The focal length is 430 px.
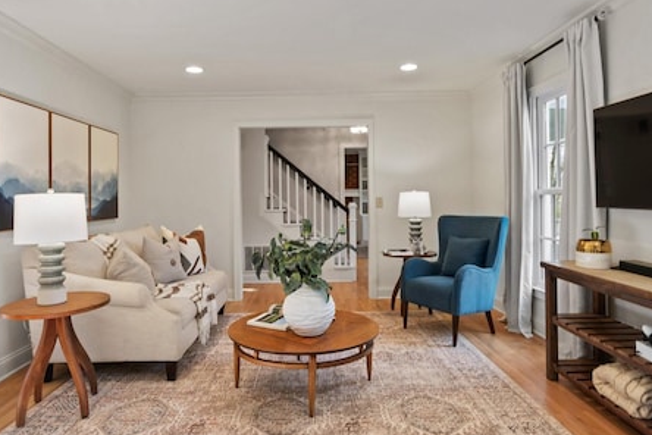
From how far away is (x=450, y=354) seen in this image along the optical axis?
335 cm

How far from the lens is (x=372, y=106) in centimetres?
504

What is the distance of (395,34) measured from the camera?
327cm

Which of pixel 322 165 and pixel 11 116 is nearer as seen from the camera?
pixel 11 116

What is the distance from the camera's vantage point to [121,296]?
2.73 m

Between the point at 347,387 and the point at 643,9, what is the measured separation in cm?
287

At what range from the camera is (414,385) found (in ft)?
9.13

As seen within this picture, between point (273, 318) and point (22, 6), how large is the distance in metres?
2.56

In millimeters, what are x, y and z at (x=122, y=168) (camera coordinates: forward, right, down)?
(4731, -2279, -552)

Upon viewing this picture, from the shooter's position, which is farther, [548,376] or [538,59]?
[538,59]

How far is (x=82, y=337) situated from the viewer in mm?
2787

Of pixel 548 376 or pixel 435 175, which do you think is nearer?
pixel 548 376

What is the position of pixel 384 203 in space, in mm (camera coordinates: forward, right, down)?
(5092, 672, -167)

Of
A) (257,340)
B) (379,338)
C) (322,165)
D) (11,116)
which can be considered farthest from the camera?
(322,165)

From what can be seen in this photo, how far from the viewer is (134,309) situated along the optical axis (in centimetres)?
277

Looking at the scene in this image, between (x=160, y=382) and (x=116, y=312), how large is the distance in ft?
1.78

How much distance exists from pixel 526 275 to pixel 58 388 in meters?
3.78

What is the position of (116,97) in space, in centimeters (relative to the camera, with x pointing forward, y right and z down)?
(457, -227, -130)

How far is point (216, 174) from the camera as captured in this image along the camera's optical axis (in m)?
5.01

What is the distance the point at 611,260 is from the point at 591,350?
67cm

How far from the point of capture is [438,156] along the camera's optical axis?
200 inches

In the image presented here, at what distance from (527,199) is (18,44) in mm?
4263

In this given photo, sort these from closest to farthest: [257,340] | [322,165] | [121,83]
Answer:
1. [257,340]
2. [121,83]
3. [322,165]
